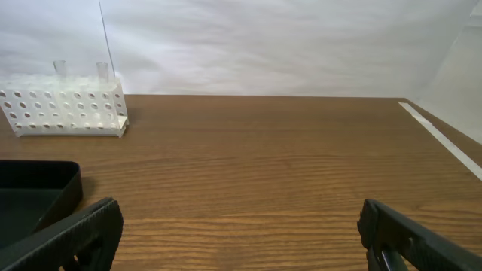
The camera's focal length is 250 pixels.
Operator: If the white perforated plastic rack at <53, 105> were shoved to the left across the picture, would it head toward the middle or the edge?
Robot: the edge
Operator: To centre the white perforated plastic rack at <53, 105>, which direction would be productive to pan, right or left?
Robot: left
